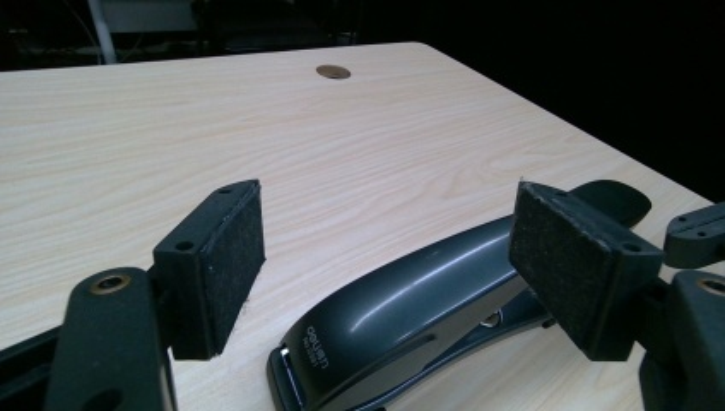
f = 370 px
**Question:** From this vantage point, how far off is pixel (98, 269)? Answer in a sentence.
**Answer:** That's 23 centimeters.

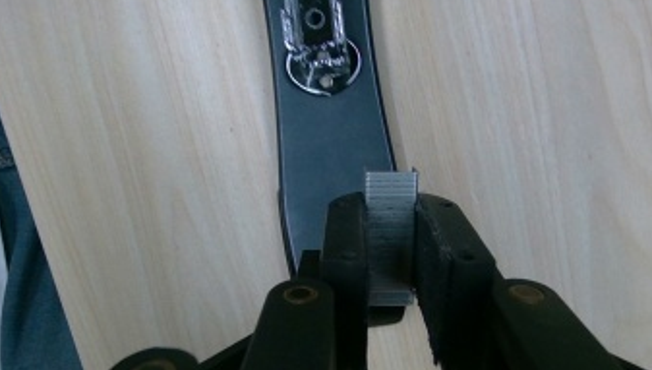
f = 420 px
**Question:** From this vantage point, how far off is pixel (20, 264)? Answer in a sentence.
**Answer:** That's 25 centimeters.

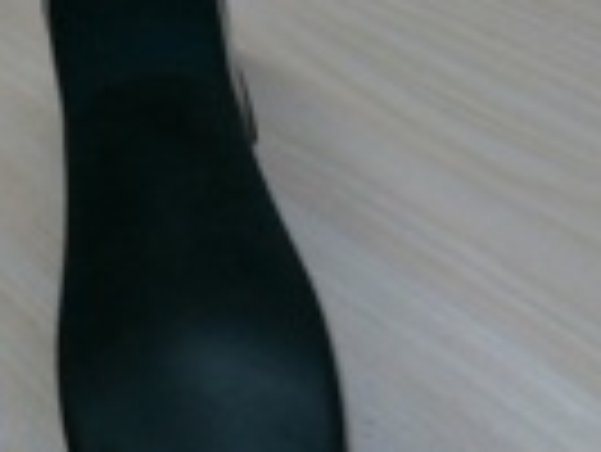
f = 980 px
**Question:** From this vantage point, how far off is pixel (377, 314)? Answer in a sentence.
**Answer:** That's 24 centimeters.

